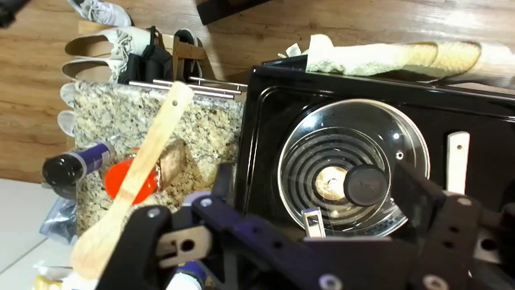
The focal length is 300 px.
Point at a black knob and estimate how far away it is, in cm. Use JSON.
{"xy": [366, 185], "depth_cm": 35.1}
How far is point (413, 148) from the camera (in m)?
0.402
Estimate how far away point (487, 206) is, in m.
0.446
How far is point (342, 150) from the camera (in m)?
0.420
